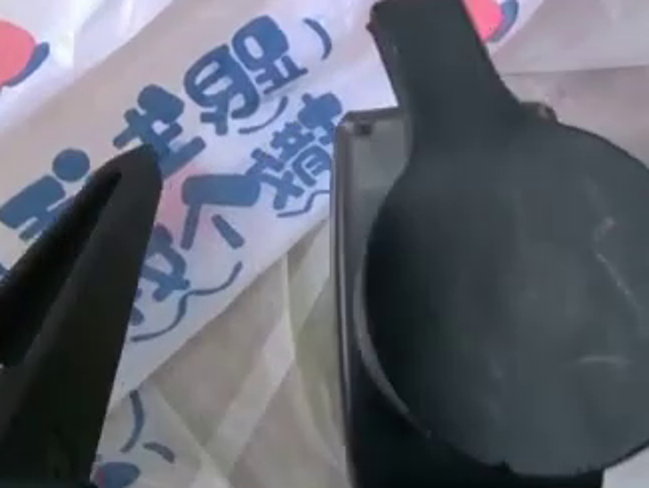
depth to the surface at x=628, y=89: 168 mm
Euclidean distance the surface at x=142, y=451 to the surface at x=644, y=29: 172 mm
estimated 3D distance, the surface at x=156, y=455 to the surface at x=160, y=355: 26 mm
the surface at x=238, y=463 distance from lens: 177 mm
depth at the surface at x=160, y=355: 181 mm
the surface at x=142, y=451 depth from viewpoint: 180 mm
